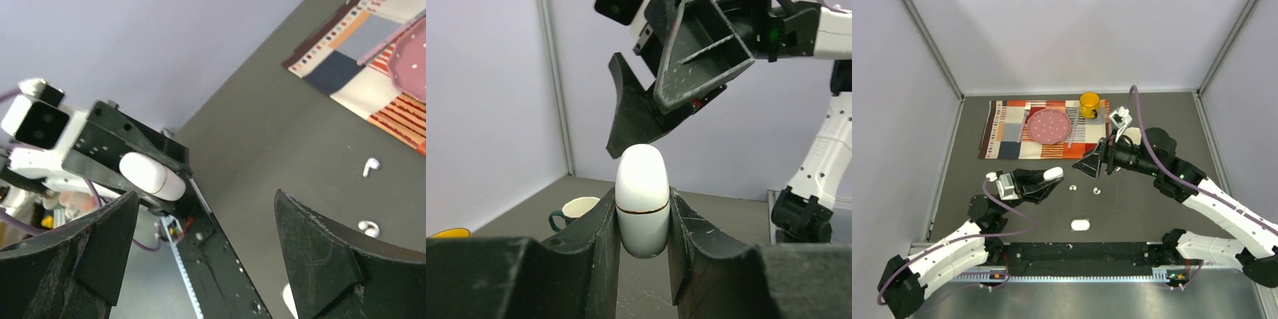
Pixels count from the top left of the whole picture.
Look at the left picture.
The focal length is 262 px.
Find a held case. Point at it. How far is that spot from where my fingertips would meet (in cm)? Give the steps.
Where the fingertips would meet: at (206, 196), depth ≈ 14.9 cm
Held case: at (150, 176), depth ≈ 18.7 cm
Ahead = object depth - fingertip depth = 18.7 - 14.9 = 3.8 cm
Right of the fingertips ≈ -4.1 cm
Down from the fingertips ≈ -1.0 cm
Total distance = √(ahead² + right² + down²) = √(3.8² + (-4.1)² + (-1.0)²) = 5.7 cm
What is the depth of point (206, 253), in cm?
53.8
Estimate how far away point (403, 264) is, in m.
0.051
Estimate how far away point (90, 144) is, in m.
0.251
